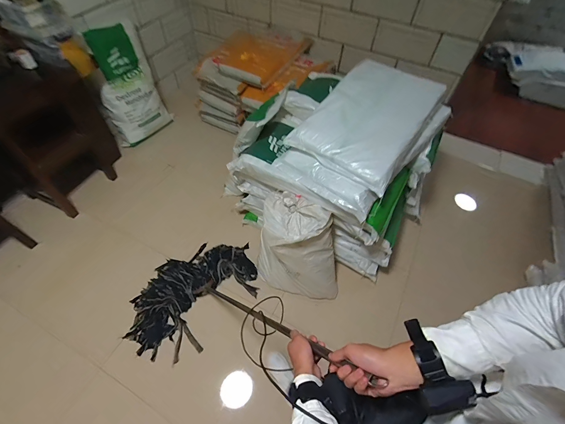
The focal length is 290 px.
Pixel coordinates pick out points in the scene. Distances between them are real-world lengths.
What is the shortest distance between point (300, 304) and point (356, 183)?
704 mm

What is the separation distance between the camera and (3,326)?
1382 millimetres

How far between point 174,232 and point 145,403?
94.2cm

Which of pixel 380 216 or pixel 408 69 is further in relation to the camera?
pixel 408 69

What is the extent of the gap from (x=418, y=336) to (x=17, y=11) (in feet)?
6.86

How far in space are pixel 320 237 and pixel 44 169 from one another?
1.70 m

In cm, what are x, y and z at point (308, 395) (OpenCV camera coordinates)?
(4.6, 32.7, 50.9)

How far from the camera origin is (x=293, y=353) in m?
0.59

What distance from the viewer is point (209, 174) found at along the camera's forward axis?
199.6 centimetres

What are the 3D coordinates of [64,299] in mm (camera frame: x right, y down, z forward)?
(-1145, 461, 1496)

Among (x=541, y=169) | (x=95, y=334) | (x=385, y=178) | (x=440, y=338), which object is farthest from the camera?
(x=541, y=169)

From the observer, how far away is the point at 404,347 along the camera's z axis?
1.456ft

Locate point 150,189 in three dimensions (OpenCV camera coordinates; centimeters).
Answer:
(-90.2, -15.2, 195.0)

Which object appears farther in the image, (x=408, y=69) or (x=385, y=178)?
(x=408, y=69)

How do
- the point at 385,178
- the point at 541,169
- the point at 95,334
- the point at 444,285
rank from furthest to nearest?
the point at 541,169 → the point at 444,285 → the point at 95,334 → the point at 385,178

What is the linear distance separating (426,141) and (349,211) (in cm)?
53.9

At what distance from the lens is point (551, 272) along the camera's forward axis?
1523 mm

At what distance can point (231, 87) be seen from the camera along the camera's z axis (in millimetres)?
1897

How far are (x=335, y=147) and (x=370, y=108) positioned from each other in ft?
0.80

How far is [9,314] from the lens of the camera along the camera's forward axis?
141.1 cm

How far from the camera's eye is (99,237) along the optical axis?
1.75 meters

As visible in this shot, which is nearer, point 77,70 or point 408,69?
point 77,70

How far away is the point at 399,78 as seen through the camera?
1.36 metres
